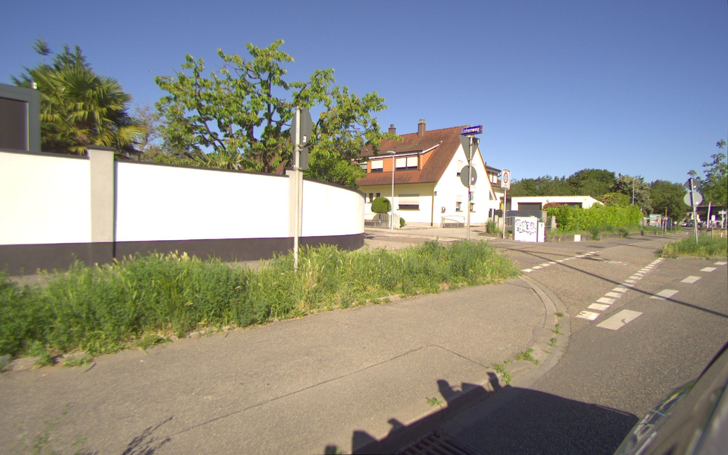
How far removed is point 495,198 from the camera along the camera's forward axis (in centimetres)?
3347

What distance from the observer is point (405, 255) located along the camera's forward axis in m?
7.10

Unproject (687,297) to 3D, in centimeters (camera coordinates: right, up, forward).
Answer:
(619, -134, 708)

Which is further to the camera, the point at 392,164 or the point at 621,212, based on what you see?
the point at 621,212

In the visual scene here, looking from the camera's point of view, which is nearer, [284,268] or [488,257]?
[284,268]

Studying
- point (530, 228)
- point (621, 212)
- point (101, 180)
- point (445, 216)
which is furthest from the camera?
point (621, 212)

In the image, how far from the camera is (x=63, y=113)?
10052 millimetres

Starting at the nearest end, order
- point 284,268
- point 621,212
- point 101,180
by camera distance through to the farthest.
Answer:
point 284,268 < point 101,180 < point 621,212

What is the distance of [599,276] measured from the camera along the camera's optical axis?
29.5ft

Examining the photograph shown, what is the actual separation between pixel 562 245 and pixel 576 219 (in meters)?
7.47

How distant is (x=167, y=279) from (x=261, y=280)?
74.0 inches

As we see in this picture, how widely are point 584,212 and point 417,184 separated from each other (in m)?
10.9

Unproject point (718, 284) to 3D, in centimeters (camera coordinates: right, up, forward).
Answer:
(811, -133, 849)

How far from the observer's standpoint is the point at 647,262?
39.9 ft

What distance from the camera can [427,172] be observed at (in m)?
26.9

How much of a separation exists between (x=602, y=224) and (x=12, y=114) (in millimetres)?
32038

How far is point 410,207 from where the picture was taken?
28474 millimetres

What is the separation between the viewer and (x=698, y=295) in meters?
7.29

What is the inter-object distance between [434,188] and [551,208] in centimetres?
789

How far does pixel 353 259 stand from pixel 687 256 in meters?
15.1

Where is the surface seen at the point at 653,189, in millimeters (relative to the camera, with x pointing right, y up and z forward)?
(59186, 6577, 75548)

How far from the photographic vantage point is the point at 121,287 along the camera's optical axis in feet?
12.9

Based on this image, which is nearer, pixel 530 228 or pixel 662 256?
pixel 662 256
